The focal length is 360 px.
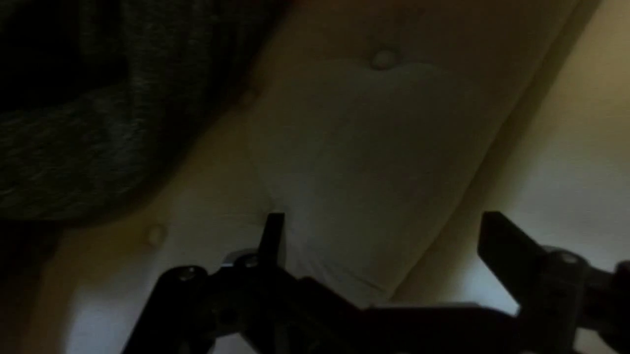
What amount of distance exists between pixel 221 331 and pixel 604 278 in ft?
0.40

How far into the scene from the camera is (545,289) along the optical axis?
0.09 metres

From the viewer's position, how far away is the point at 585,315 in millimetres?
115

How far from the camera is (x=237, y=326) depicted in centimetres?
11.6

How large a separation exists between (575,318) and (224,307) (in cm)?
9.3

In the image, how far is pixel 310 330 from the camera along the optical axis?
0.08 m

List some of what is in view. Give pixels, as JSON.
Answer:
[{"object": "tufted backrest", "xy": [354, 148]}]

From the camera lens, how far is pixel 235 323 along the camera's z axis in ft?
0.38

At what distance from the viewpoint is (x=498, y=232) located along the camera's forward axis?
14.4 centimetres

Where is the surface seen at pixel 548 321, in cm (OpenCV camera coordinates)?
(5.1, 3.2, 8.0)

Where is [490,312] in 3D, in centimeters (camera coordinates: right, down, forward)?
(4.5, 3.5, 9.4)

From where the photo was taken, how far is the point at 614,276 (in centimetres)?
11.2

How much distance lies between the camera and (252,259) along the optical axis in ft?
0.38
